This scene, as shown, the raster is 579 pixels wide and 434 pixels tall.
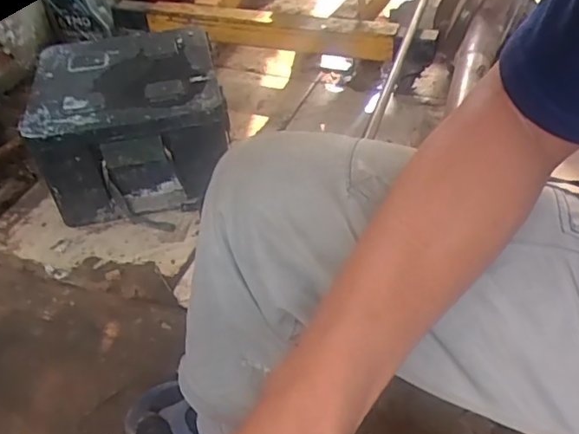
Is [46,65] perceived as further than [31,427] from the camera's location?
Yes

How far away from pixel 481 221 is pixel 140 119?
742 mm

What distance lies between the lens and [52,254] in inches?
39.47

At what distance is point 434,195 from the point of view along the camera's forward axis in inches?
11.71

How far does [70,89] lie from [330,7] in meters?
0.938

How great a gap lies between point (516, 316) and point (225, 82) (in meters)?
1.244

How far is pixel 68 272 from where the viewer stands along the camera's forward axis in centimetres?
97.3

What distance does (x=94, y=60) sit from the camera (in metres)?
1.062

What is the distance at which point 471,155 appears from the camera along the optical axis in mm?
302

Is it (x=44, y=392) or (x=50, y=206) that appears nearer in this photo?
(x=44, y=392)

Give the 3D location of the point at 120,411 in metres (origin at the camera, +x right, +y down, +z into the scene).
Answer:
(-0.245, 0.281, 0.769)

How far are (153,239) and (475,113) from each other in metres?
0.822

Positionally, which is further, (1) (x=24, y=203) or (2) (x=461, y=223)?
(1) (x=24, y=203)

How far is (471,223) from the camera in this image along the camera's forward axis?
0.952 ft

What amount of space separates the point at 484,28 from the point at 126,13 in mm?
861

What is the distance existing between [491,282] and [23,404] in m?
0.716

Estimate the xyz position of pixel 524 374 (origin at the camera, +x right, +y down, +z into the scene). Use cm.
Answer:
(15.9, 10.7, 35.6)

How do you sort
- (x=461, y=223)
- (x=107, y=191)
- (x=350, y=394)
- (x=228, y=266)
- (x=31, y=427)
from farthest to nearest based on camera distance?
(x=107, y=191) → (x=31, y=427) → (x=228, y=266) → (x=461, y=223) → (x=350, y=394)

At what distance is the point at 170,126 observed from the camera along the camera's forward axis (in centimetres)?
94.1

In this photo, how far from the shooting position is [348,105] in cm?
136.4

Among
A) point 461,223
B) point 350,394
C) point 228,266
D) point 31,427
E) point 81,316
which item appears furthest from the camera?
point 81,316

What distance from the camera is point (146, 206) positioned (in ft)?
3.506

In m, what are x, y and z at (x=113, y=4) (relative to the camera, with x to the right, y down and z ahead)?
(-0.437, -0.529, 1.335)
